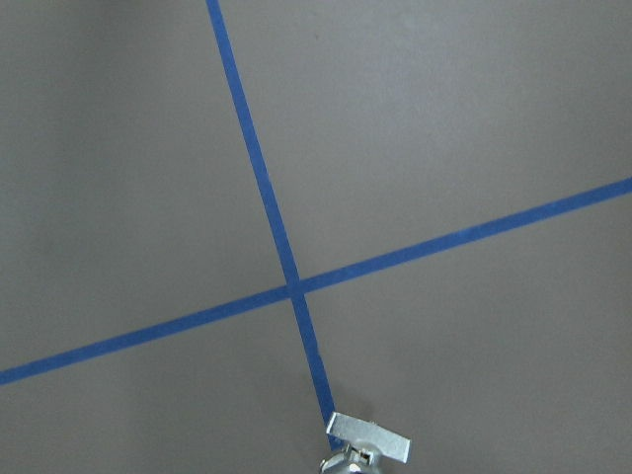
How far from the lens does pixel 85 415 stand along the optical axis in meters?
0.328

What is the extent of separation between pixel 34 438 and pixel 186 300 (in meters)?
0.148

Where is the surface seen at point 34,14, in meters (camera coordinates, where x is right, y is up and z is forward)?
(-0.248, 0.194, 0.398)

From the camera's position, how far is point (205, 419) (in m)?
0.320

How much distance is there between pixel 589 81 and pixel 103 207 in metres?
0.382

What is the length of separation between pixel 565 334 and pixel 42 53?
46.7 centimetres

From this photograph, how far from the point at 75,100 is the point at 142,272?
159 mm

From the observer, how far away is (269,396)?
1.046ft

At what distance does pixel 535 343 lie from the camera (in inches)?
12.06

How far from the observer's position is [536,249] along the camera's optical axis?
31.8 centimetres

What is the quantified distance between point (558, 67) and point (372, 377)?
0.268 m

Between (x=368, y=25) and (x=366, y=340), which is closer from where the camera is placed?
(x=366, y=340)

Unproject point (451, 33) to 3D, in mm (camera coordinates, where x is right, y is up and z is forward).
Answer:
(106, 158, 356)

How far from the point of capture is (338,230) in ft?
1.100

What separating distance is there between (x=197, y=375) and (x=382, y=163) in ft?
0.674

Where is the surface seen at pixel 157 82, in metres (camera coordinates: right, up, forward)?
(-0.130, 0.125, 0.373)

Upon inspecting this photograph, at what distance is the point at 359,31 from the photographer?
1.195 ft

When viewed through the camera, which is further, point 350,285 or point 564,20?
point 564,20

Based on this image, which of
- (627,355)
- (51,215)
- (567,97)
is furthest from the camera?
(51,215)

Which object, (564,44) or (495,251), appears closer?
(495,251)

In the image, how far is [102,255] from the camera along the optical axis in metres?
0.350

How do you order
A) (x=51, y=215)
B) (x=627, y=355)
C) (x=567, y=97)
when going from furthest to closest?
(x=51, y=215) > (x=567, y=97) > (x=627, y=355)

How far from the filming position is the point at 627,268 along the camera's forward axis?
1.014ft
